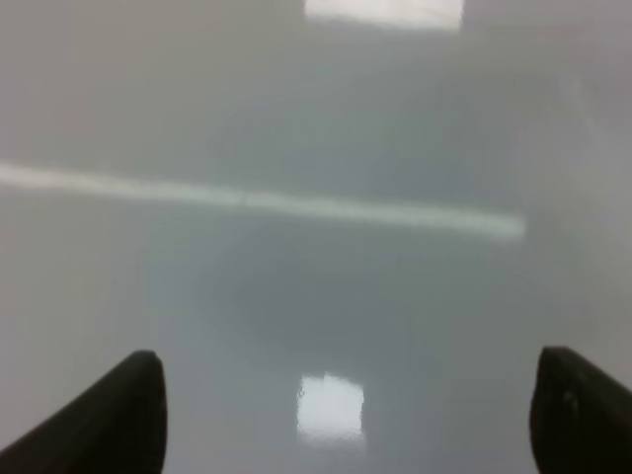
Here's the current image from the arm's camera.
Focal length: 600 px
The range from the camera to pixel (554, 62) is 0.95 metres.
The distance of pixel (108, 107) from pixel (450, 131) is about 0.56 metres.
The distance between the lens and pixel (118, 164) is 0.99 metres.
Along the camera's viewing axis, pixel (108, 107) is 1.01 metres out.
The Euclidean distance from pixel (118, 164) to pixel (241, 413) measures 0.45 metres.
